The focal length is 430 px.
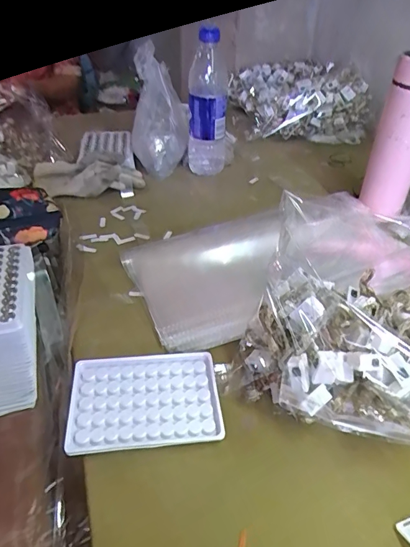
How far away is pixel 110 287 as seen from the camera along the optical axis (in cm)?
49.8

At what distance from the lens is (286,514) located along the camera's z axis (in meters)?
0.320

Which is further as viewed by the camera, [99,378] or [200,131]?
[200,131]

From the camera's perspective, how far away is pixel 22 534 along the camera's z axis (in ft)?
1.117

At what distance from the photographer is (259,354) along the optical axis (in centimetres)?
41.2

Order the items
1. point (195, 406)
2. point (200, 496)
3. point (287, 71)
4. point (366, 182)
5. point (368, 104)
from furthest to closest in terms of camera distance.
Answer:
1. point (287, 71)
2. point (368, 104)
3. point (366, 182)
4. point (195, 406)
5. point (200, 496)

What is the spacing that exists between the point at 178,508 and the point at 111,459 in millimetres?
67

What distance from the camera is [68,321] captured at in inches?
18.34

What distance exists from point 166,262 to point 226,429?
0.771 ft

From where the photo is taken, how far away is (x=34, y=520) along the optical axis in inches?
13.70

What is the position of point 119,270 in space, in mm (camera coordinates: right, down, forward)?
(-105, -4, 532)

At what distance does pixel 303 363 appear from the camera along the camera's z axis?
35.1 cm

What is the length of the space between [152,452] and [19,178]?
1.944 ft

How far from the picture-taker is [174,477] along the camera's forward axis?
33.8 centimetres

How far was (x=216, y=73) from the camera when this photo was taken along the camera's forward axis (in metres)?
0.662

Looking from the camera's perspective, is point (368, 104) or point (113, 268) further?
point (368, 104)

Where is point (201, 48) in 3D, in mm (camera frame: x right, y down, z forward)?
(-5, -334, 642)

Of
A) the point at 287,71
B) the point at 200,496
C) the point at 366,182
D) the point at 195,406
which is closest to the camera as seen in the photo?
the point at 200,496

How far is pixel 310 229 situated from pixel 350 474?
20.6 cm

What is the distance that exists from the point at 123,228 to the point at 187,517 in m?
0.401

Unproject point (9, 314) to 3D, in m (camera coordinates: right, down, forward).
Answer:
(-0.168, 0.036, 0.372)

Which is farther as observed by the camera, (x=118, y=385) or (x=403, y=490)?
(x=118, y=385)

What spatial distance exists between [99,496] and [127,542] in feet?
0.129
